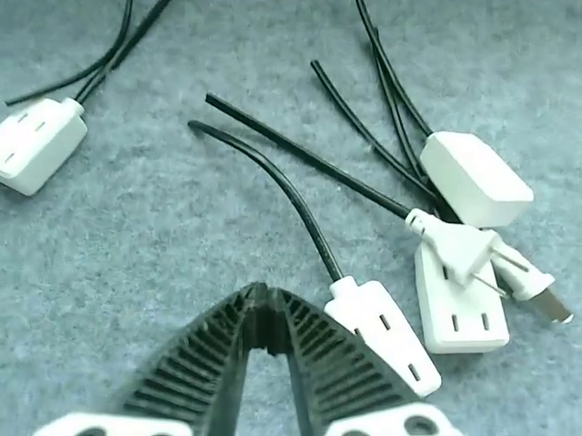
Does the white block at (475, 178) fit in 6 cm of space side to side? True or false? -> true
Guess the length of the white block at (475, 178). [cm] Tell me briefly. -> Looks like 5.6 cm.
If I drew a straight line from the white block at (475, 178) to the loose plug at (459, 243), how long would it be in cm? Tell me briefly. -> About 3.2 cm apart.
